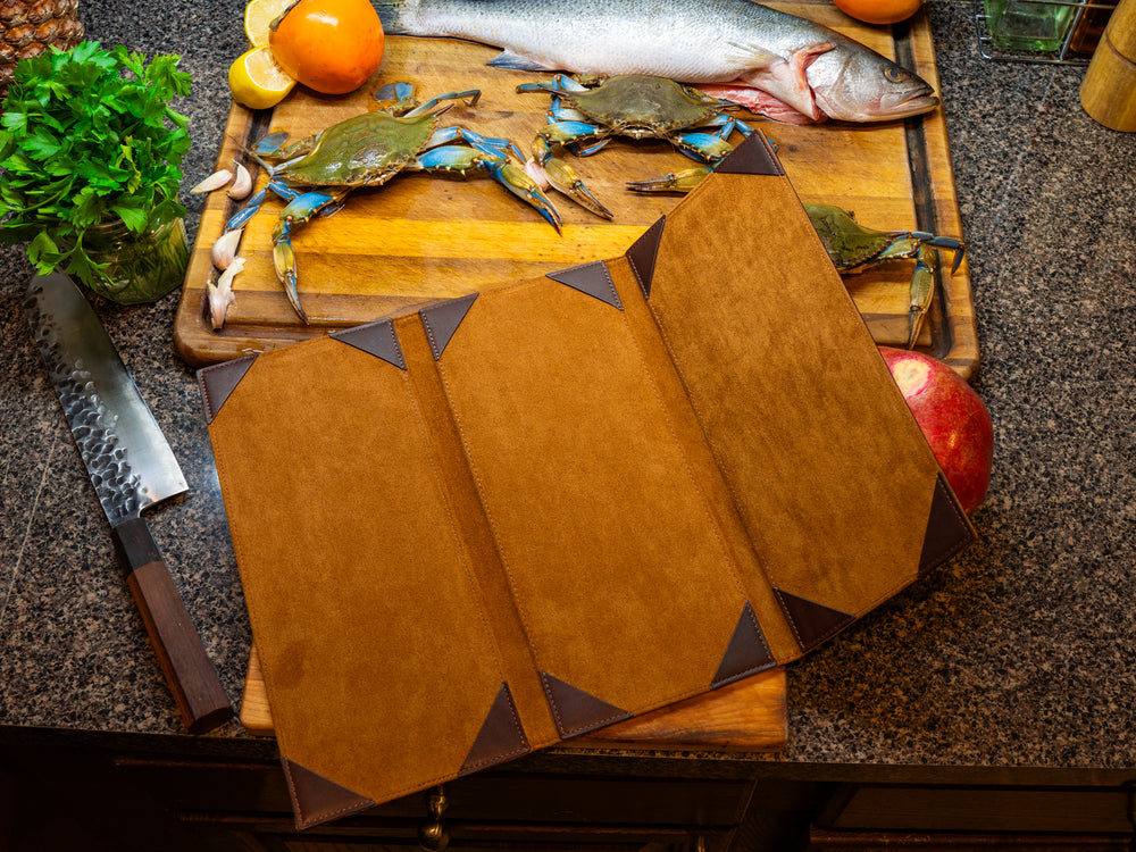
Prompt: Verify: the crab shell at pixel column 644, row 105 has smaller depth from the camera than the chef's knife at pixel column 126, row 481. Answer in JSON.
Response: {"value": false}

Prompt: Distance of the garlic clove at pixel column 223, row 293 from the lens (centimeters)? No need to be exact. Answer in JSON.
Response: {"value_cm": 93}

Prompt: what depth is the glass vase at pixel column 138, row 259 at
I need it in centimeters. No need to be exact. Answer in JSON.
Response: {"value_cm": 92}

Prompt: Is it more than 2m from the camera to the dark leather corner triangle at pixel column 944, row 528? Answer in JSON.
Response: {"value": false}

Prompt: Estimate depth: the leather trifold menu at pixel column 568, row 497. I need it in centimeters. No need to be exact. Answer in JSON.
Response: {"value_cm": 81}

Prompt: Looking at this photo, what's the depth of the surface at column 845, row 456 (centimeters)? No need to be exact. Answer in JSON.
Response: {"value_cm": 77}

